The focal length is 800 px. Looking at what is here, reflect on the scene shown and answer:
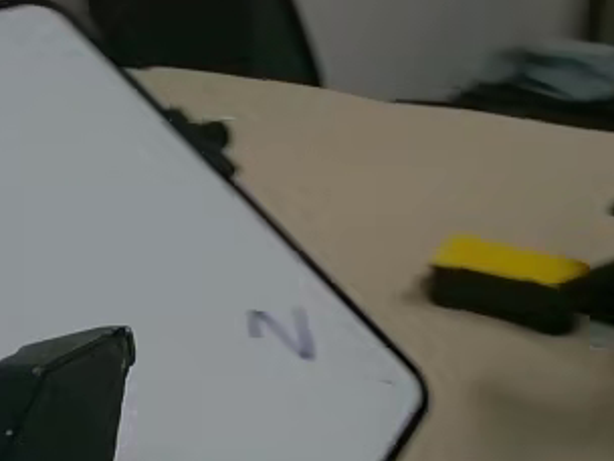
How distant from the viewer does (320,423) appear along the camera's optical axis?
23.8cm

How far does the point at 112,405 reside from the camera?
0.311 feet

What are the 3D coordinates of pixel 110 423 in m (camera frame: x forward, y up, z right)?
(0.094, -0.023, -0.023)

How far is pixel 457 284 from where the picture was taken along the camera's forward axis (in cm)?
36.9

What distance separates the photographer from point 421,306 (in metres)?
0.374

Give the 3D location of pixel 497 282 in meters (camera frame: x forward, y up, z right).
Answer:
(0.358, -0.024, 0.087)

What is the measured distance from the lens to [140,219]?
0.249 meters

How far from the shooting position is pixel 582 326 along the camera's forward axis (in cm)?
34.9

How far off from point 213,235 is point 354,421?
0.249ft

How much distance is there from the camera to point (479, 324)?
1.165 ft

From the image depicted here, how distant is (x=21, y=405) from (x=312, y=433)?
0.171 meters

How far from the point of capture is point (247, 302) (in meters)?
0.253

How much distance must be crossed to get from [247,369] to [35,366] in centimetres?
16.1

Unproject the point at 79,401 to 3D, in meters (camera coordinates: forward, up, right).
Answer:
(0.082, -0.018, -0.024)

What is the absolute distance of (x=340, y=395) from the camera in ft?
0.820
